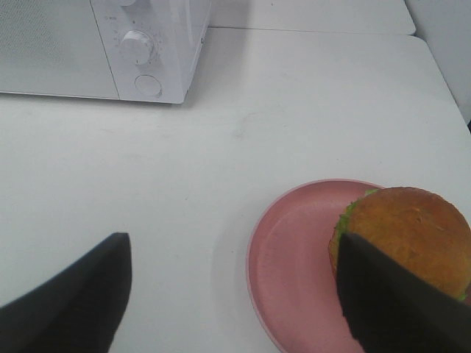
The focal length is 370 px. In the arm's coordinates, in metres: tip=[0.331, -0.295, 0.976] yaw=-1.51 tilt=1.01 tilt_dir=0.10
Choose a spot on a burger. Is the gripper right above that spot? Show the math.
Burger: pixel (408, 238)
Going straight down, the gripper lands: below the image
Offset right in the image ≈ 0.132 m
Offset up in the image ≈ 0.080 m
Image right, in the arm's axes = (cos(yaw), sin(yaw)) = (cos(-1.51), sin(-1.51)) = (0.061, -0.998)
Image up, in the arm's axes = (-sin(yaw), cos(yaw)) = (0.998, 0.061)
Move = offset right × image right + offset up × image up = 0.132 × (0.061, -0.998) + 0.080 × (0.998, 0.061) = (0.088, -0.127) m
Goal = tip + move = (0.331, -0.295) + (0.088, -0.127) = (0.419, -0.422) m
Length of the move = √(0.088² + (-0.127)²) = 0.155 m
Lined up (within 0.02 m)? 0.155 ≥ 0.02, so no
